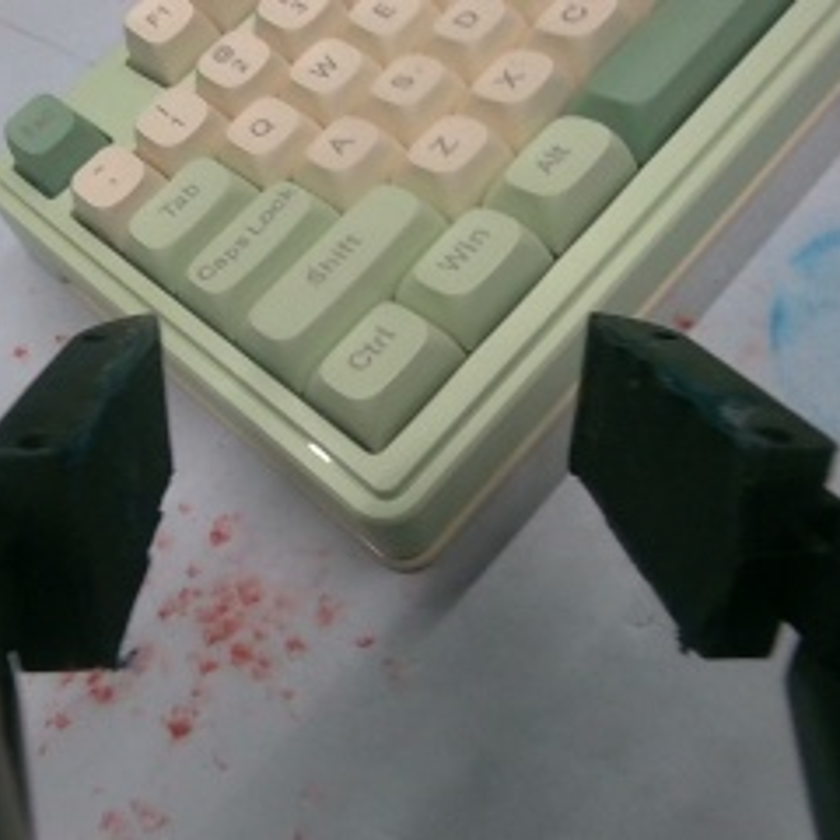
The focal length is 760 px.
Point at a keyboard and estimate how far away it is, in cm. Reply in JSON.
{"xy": [365, 183], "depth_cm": 14.4}
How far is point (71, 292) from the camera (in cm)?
19.8
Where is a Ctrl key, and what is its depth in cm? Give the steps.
Position in the image: (390, 362)
Edges: (337, 421), (427, 323)
Span in the image = sqrt((427 - 337)**2 + (421 - 323)**2) = 133 px
Actual span ~ 2.2 cm
Distance from the camera = focal length * actual span / span in the image = 760 * 2.2 / 133 = 12.6 cm
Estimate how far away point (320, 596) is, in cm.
13.8
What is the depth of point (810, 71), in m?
0.135
